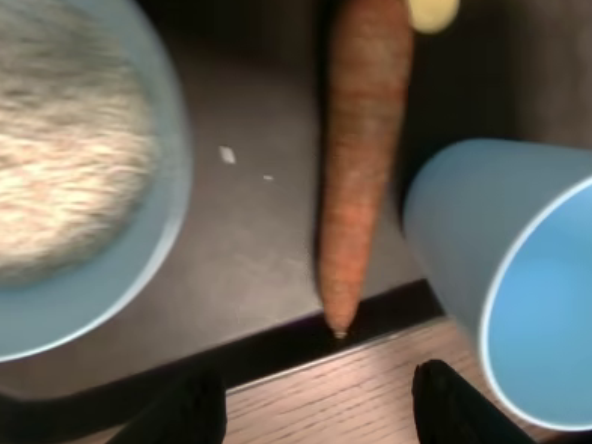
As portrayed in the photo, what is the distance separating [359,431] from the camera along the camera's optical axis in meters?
0.23

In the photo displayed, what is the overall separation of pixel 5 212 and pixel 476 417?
0.487 feet

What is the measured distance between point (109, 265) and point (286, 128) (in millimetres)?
75

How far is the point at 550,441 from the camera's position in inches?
10.05

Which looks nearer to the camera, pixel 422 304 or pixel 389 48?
pixel 389 48

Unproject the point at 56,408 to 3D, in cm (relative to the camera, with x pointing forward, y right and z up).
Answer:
(19.7, -9.4, -7.4)

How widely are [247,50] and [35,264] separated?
0.10m

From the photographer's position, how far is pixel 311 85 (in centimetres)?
17.1

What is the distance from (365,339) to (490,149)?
0.292 feet

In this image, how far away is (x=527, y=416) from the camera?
0.13m

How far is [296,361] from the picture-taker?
0.645ft

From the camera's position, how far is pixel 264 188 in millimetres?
182

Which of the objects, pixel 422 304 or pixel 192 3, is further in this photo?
pixel 422 304

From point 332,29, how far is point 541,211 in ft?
0.28

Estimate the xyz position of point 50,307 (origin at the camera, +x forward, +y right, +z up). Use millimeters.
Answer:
(153, -75, -26)

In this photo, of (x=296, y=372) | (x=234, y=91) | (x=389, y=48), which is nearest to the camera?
(x=389, y=48)

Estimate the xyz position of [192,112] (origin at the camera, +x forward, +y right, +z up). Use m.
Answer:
(0.169, -0.036, 0.038)

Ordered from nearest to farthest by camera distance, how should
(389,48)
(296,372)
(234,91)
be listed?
(389,48)
(234,91)
(296,372)

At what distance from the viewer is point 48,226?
0.16 metres

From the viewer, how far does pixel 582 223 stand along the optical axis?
0.534 feet

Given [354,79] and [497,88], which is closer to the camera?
[354,79]

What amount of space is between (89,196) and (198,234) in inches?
1.60

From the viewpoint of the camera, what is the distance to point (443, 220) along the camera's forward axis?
0.484ft
